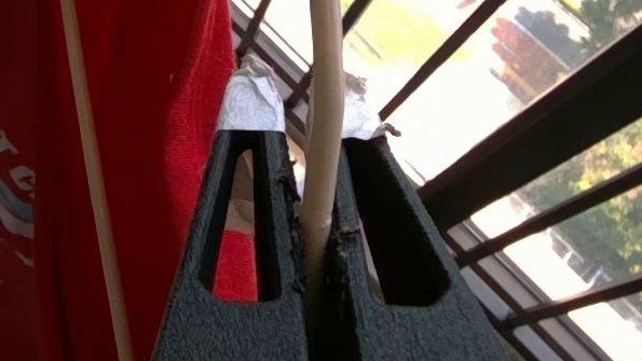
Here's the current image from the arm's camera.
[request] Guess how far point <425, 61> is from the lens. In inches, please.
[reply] 36.1 in
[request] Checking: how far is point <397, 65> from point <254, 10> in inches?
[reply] 10.5 in
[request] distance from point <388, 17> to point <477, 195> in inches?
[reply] 11.5 in
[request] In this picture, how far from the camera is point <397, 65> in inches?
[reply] 39.3 in
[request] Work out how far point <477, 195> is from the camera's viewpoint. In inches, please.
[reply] 41.1 in
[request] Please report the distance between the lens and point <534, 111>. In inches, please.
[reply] 34.3 in
